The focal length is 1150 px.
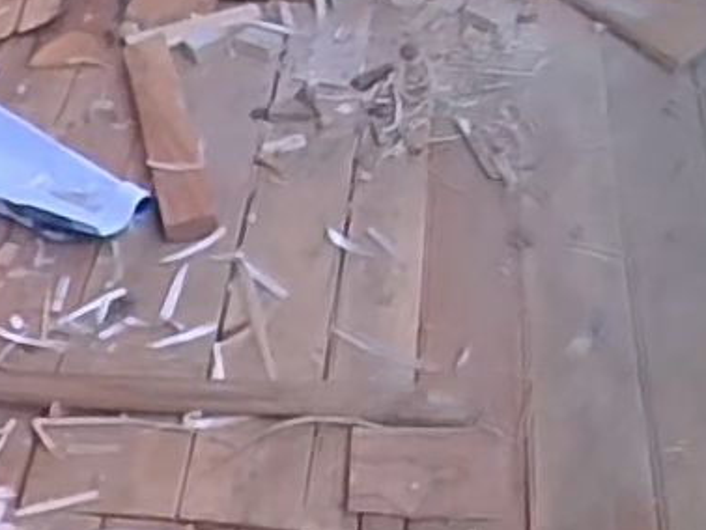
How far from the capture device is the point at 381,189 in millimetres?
1078

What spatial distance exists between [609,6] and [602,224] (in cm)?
32.6

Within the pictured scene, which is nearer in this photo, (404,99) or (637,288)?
(637,288)

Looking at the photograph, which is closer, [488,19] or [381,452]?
[381,452]

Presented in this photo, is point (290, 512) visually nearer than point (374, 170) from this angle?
Yes

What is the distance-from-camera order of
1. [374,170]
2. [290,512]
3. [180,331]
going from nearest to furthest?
1. [290,512]
2. [180,331]
3. [374,170]

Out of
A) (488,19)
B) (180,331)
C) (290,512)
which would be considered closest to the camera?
(290,512)

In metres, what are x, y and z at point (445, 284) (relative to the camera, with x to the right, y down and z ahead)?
(0.080, 0.017, 0.997)

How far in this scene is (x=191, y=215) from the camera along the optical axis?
100.8 cm

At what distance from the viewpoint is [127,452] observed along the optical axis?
882mm

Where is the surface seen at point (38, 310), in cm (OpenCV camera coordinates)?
(-26.9, 3.9, 97.9)

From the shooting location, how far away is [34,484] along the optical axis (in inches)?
34.08

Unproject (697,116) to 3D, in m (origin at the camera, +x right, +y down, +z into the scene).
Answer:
(0.345, -0.149, 1.148)

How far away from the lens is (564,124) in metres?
1.143

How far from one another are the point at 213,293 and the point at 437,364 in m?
0.207

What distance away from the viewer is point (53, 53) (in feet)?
3.990

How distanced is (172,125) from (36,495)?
1.294ft

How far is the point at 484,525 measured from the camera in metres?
0.844

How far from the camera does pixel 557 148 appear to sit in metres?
1.120

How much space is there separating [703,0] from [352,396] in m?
0.644

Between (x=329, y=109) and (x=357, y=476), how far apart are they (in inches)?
16.90

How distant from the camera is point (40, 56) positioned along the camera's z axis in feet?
3.981

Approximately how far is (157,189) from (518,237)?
0.331m
